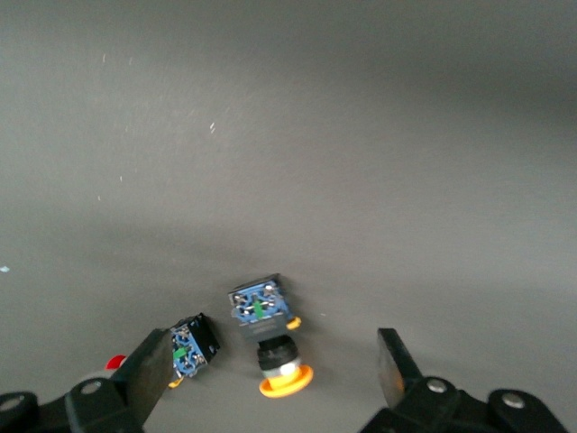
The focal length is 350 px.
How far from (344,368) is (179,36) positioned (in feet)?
0.932

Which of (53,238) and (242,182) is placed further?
(53,238)

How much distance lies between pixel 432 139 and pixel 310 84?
3.81 inches

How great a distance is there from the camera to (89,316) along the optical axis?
11.33 inches

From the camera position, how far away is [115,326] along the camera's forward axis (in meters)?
0.285

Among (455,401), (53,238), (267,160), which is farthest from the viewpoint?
(53,238)

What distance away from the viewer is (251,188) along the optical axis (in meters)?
0.266

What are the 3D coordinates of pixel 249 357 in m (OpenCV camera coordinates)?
(-0.033, 0.110, 0.273)

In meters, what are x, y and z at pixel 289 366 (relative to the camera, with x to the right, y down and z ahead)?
(-0.001, 0.102, 0.238)

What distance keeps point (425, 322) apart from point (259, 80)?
8.58 inches

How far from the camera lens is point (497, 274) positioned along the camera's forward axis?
247 mm

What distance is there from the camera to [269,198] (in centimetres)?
26.5

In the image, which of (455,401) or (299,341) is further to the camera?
(299,341)

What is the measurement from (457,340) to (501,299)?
4.3 cm

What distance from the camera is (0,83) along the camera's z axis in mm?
287

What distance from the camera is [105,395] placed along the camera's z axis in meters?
0.101

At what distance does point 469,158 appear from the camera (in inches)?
9.67

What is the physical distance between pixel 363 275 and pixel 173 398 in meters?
0.184

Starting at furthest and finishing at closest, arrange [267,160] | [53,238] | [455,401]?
[53,238]
[267,160]
[455,401]

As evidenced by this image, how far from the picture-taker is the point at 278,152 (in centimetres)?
26.2

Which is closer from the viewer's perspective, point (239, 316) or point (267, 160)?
point (239, 316)

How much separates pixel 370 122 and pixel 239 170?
10.3cm

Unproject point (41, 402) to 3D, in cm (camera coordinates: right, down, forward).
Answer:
(-21.1, 15.6, 29.3)
